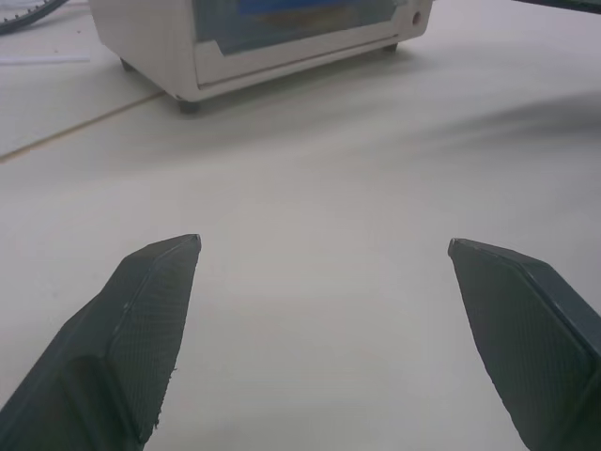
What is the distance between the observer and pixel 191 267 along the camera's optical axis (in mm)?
94

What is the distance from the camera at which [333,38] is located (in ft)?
1.06

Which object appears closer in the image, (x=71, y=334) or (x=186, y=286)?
(x=71, y=334)

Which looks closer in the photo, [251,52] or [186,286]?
[186,286]

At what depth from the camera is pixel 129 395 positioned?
61 mm

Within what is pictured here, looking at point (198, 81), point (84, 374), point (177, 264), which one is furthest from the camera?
point (198, 81)

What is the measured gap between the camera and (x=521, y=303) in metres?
0.07

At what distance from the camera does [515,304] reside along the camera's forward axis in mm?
73

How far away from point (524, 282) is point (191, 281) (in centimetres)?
7.5

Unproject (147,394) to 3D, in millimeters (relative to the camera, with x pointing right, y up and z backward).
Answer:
(-28, -31, -68)

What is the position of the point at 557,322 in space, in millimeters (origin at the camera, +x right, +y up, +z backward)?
(44, -16, -62)

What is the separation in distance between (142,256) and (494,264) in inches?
2.96

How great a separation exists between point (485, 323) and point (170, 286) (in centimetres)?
7.1

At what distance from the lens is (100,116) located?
0.986 feet

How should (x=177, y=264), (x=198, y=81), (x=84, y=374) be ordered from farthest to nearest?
1. (x=198, y=81)
2. (x=177, y=264)
3. (x=84, y=374)

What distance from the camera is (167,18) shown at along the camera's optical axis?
23.8cm

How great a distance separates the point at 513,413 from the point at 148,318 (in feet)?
0.24

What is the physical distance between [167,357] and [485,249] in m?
0.07

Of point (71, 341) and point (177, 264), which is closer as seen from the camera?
point (71, 341)

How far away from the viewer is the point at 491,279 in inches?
3.22

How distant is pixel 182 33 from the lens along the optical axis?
241 mm

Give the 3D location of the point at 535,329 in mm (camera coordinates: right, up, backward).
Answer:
(43, -19, -67)

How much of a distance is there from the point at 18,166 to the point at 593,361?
314 mm
